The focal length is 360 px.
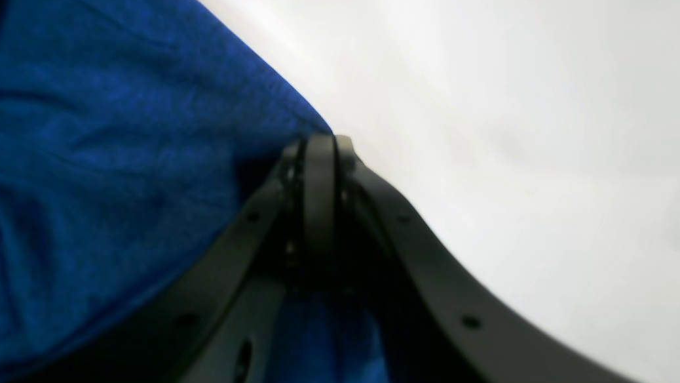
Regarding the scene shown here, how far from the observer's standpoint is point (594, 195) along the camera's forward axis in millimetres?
176

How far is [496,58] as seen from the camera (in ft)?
0.504

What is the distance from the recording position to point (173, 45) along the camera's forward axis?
0.115m

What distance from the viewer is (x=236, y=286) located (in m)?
0.064

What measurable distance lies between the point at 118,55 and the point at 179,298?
0.094 metres

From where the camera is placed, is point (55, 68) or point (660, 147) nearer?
point (55, 68)

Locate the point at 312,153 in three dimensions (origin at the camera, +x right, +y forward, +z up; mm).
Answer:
(-8, 103, 11)

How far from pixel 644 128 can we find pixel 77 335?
25.9 cm

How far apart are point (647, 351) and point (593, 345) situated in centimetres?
3.7

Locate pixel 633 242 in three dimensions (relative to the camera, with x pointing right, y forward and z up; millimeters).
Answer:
(148, 186, -26)

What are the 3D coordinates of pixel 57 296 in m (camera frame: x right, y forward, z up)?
(-0.104, 0.128, -0.039)

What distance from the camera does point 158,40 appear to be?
0.115 m

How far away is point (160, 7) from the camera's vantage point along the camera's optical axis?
0.113 m

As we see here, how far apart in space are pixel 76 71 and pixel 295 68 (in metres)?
0.075

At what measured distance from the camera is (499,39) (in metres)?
0.152

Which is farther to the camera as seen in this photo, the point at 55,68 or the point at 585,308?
the point at 585,308

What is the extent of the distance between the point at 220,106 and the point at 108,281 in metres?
0.077

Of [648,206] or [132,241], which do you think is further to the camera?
[648,206]

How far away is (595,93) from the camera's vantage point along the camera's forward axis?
165 mm

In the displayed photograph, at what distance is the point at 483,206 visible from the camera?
0.167 meters

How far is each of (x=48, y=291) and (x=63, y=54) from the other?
84mm
